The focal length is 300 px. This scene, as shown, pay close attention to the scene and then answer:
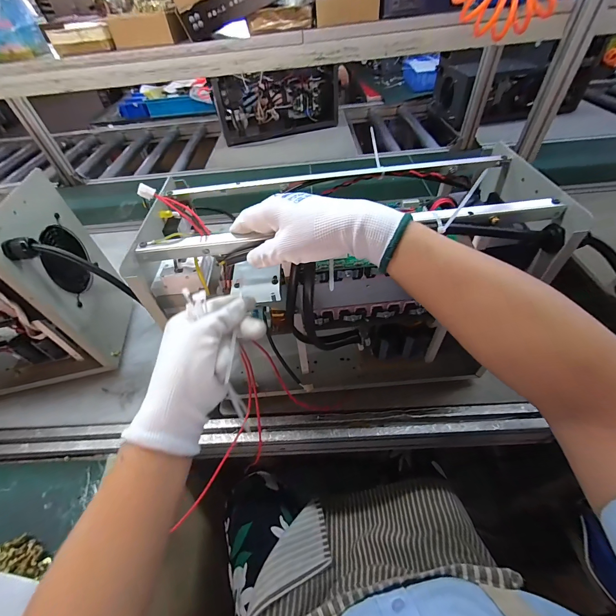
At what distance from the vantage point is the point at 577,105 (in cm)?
128.6

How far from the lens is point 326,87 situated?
129.6cm

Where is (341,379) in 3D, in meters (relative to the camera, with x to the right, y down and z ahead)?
(0.059, 0.125, 0.518)

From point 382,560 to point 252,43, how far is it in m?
1.020

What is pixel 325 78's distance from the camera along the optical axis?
128.2 centimetres

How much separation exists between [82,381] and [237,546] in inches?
16.46

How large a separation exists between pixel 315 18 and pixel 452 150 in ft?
2.317

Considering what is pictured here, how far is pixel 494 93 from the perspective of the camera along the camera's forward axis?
4.139ft

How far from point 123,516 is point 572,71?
1.059 m

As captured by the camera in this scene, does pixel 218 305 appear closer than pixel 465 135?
Yes

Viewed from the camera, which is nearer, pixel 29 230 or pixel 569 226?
pixel 569 226

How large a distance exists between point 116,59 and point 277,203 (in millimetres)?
741

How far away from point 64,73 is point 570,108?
73.70 inches

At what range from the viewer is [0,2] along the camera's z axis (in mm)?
643

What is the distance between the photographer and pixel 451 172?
38.6 centimetres

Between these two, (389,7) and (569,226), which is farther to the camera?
(389,7)

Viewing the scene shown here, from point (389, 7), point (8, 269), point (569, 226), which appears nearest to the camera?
point (569, 226)

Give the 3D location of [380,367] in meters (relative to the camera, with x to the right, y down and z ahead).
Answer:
(0.126, 0.104, 0.517)

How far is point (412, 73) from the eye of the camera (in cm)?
156.8

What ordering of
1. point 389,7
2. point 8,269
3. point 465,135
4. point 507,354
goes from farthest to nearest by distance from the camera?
1. point 465,135
2. point 389,7
3. point 8,269
4. point 507,354

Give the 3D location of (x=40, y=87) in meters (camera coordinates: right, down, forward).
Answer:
(-0.622, -0.512, 0.691)

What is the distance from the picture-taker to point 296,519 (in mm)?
566

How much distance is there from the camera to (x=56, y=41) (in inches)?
25.71
